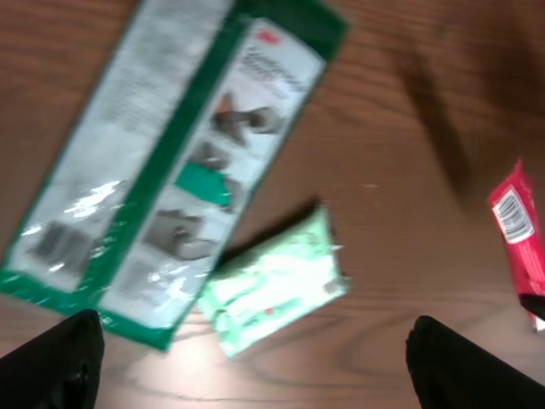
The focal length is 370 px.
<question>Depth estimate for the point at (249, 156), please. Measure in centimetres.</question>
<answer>27.5</answer>
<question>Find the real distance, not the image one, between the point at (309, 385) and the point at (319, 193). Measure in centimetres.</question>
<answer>19.2</answer>
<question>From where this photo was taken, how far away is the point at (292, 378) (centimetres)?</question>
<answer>35.5</answer>
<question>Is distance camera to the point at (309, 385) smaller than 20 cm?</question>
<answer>no</answer>
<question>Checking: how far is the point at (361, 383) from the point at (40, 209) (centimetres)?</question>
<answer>33.7</answer>
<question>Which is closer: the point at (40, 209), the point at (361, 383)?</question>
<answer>point at (40, 209)</answer>
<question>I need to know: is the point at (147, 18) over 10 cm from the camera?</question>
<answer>yes</answer>
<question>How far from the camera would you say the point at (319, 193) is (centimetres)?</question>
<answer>32.0</answer>
